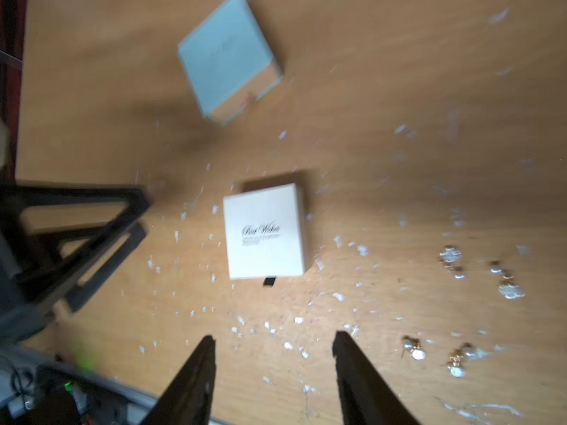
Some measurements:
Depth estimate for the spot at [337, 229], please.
Roughly 246 millimeters.
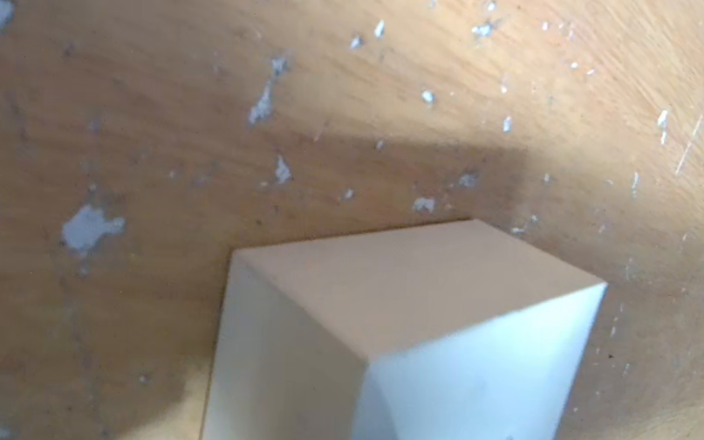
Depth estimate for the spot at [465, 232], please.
Roughly 147 millimeters.
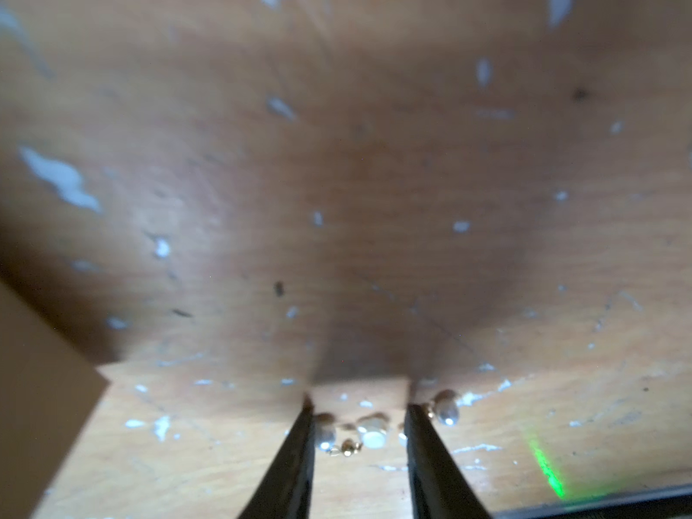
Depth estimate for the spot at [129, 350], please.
Roughly 71 millimeters.
